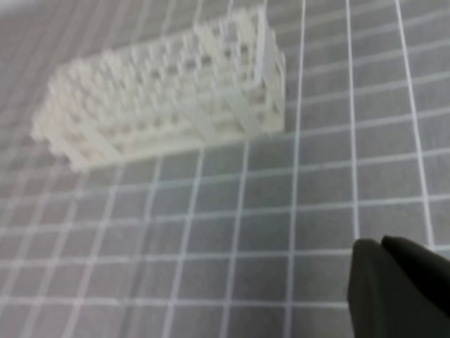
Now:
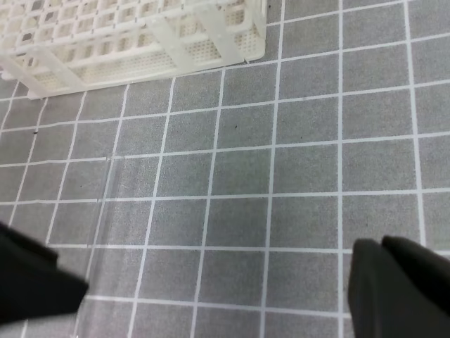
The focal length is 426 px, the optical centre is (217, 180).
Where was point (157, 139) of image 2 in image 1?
[185, 204]
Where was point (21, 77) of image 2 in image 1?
[67, 151]
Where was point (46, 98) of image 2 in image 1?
[87, 169]
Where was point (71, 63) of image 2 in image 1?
[112, 138]
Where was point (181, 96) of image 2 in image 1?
[208, 166]
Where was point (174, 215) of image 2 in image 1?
[200, 273]
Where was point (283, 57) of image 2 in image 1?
[300, 131]
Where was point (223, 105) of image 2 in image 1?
[246, 172]
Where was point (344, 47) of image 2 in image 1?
[355, 123]
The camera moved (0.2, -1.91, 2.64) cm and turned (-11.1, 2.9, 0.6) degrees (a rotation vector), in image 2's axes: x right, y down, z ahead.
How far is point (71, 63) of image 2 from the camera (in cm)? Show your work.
Same point in image 1: (112, 138)
Lens distortion: small
With the camera's turn undone = (112, 138) rotated by (11.1, -2.9, -0.6) degrees = (83, 52)
Disparity in x = 83 - 71 = 12 px
Pixels from centre = 83 - 217 = -134 px
Depth = (focal length × move right - pixels from centre × move ahead) / disparity = (426 × 0.2 - (-134) × 2.64) / 12 = (85.2 - (-353.76)) / 12 = 438.96 / 12 = 36.6 cm
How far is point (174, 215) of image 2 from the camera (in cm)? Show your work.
Same point in image 1: (200, 273)
Lens distortion: small
With the camera's turn undone = (200, 273) rotated by (11.1, -2.9, -0.6) degrees = (179, 189)
Disparity in y = 189 - 215 = -26 px
Pixels from centre = 189 - 180 = 9 px
Depth = (focal length × move down - pixels from centre × move ahead) / disparity = (426 × (-1.91) - 9 × 2.64) / (-26) = (-813.66 - 23.76) / (-26) = -837.42 / (-26) = 32.2 cm
